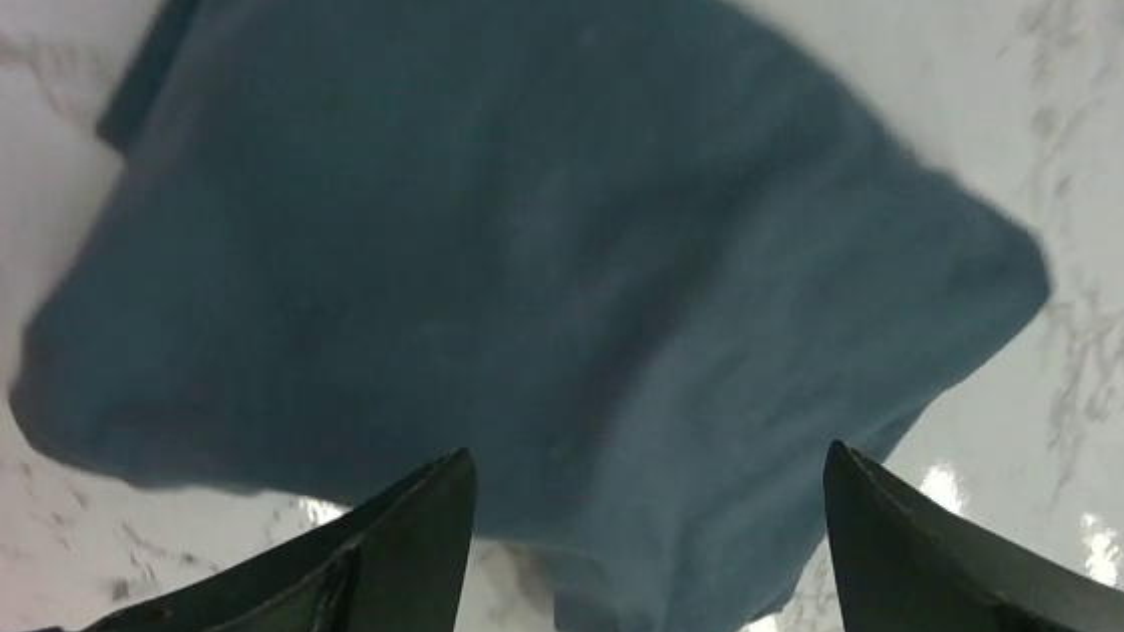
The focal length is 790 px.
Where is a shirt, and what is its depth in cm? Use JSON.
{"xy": [542, 247], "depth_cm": 20.5}
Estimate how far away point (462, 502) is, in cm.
14.1
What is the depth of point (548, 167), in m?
0.201
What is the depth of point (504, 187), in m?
0.200
